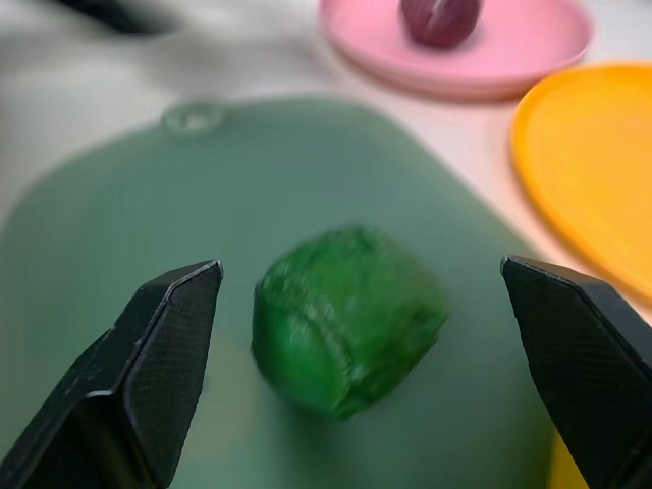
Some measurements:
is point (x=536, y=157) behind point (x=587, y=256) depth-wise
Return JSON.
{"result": true}
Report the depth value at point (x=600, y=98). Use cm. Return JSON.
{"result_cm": 25.7}
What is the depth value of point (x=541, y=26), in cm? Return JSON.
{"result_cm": 30.9}
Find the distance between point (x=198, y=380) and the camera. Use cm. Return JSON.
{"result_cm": 8.4}
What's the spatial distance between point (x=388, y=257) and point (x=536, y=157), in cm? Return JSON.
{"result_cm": 15.1}
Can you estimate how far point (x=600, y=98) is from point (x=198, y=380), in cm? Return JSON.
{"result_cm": 29.6}
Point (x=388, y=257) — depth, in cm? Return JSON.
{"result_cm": 11.5}
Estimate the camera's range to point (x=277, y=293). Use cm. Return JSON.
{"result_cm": 10.7}
